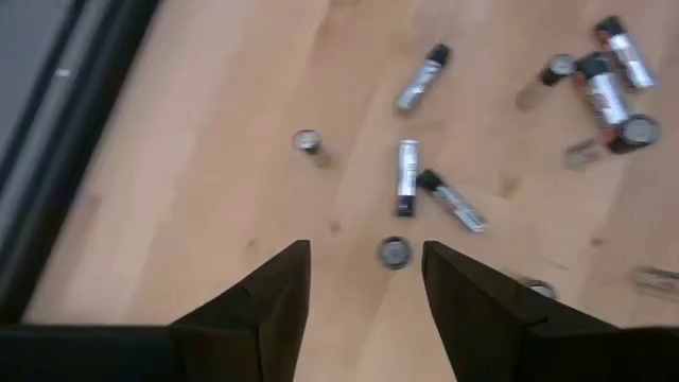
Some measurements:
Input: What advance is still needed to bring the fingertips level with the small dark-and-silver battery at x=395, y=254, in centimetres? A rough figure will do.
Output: In the gripper's forward direction, the gap from the tips to the small dark-and-silver battery at x=395, y=254 measures 3cm.
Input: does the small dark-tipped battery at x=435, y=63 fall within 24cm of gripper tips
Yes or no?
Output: yes
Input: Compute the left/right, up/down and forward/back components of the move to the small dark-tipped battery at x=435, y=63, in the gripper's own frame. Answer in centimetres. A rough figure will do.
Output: The hand-frame displacement from the fingertips to the small dark-tipped battery at x=435, y=63 is 4cm to the right, 6cm up and 11cm forward.
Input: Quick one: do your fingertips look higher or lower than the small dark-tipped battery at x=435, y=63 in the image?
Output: The fingertips are lower in the image.
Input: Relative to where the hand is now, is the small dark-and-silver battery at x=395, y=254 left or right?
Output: With respect to the fingers, the small dark-and-silver battery at x=395, y=254 is located on the right.
